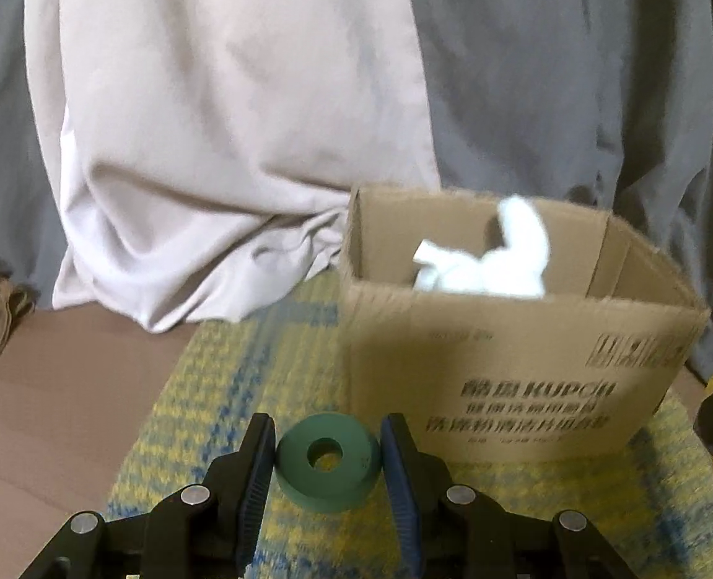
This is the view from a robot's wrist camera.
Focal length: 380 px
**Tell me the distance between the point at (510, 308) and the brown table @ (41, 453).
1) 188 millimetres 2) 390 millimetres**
2)

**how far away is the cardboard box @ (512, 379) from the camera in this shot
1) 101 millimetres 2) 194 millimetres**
2)

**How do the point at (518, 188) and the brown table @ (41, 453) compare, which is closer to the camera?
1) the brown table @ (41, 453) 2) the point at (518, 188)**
1)

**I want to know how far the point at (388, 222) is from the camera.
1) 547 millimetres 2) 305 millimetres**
2)

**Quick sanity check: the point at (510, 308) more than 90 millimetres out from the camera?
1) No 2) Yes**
2)

